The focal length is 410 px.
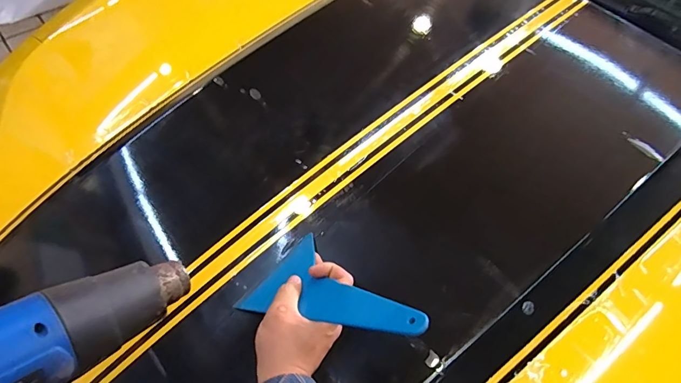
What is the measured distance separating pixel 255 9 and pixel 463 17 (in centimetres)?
155.5

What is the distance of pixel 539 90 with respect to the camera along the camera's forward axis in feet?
2.453

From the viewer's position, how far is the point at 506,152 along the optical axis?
744 millimetres

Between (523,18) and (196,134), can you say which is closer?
(523,18)

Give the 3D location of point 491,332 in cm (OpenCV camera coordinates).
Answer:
(19.2, 17.8, 51.4)

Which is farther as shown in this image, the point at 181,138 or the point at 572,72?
the point at 181,138

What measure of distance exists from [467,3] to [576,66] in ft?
6.311

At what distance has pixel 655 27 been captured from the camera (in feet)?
2.707

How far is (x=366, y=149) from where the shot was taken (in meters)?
0.623

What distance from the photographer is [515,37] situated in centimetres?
74.0

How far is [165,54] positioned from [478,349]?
4.043 feet

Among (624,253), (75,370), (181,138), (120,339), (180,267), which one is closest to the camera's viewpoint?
(75,370)

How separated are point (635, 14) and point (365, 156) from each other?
26.67 inches

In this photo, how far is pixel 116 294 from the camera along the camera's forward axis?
318 mm

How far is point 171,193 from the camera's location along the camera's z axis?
4.256 feet

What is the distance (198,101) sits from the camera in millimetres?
1229

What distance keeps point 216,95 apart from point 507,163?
873mm

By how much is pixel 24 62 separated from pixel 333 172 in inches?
31.65

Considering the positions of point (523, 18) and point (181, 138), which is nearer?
point (523, 18)

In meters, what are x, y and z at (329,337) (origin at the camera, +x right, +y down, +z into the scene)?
(-0.012, 0.159, 0.441)

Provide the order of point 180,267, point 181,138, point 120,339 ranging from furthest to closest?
1. point 181,138
2. point 180,267
3. point 120,339

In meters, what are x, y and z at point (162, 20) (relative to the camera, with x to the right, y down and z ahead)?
(-0.516, -0.496, 1.179)

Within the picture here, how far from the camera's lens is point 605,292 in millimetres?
546
